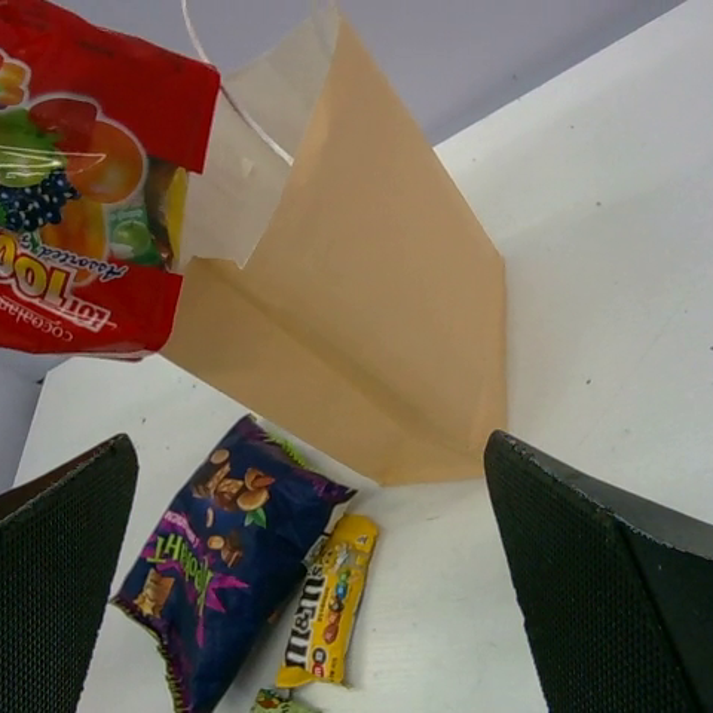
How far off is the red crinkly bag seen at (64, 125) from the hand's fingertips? approx. 19.6 cm
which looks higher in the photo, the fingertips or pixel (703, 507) the fingertips
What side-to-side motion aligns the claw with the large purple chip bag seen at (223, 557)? left 7.3 cm
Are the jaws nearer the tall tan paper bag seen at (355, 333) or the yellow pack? the tall tan paper bag
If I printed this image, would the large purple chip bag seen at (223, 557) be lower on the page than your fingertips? yes
